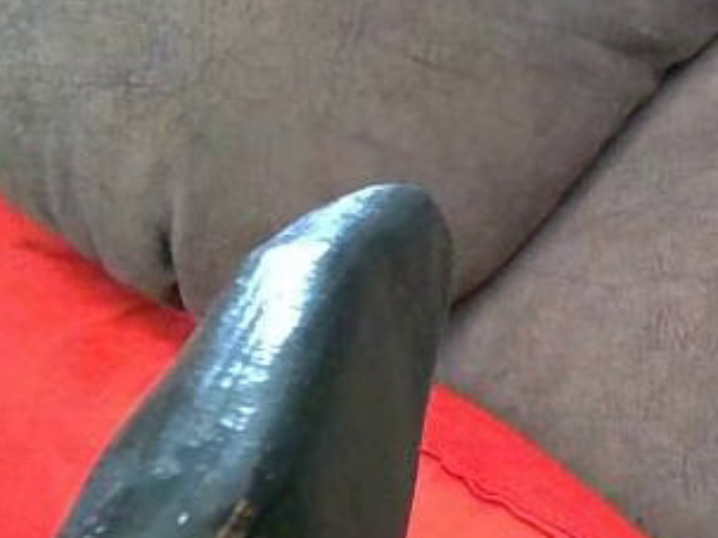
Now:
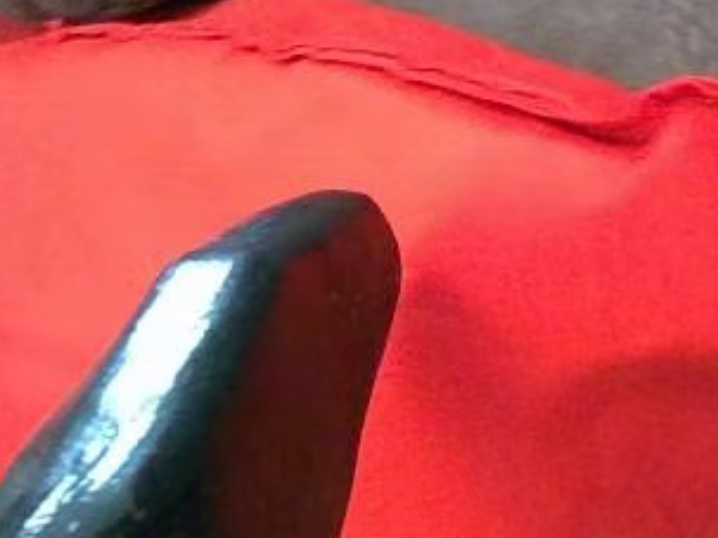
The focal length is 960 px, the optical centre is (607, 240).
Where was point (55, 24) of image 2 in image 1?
hidden
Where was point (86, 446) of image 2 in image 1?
on the gripper
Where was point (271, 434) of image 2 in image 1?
on the gripper
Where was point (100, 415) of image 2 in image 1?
on the gripper
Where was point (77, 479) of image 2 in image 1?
on the gripper
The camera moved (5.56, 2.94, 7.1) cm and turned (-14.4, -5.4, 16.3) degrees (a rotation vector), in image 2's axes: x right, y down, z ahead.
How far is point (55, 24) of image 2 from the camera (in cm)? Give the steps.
Same point in image 1: hidden, so can't triangulate
Estimated depth ~ 21.2 cm
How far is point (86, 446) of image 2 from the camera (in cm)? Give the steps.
Same point in image 1: it moves with the camera, so can't triangulate
Estimated depth ~ 6.0 cm
